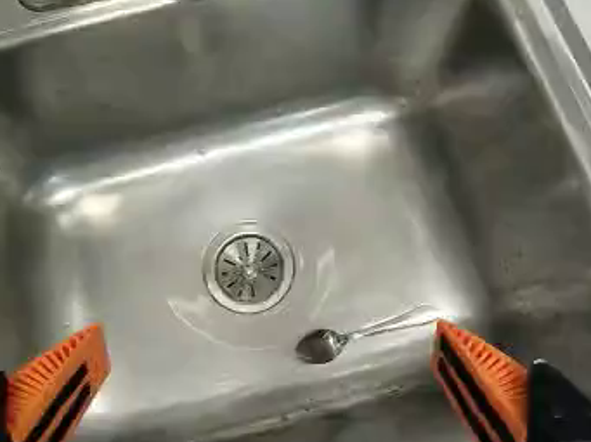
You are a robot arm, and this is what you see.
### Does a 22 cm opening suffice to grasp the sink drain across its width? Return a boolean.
True

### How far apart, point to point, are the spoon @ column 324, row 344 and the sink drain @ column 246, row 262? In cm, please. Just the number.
13.4

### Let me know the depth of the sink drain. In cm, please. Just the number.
51.1

